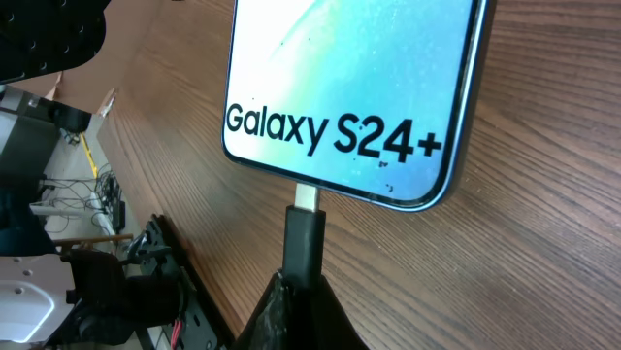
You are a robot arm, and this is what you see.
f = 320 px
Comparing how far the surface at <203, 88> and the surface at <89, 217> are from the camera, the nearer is the surface at <203, 88>.
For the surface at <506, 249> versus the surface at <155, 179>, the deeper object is the surface at <155, 179>.
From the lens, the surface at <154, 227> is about 501 mm away.
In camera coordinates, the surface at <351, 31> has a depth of 73 mm.
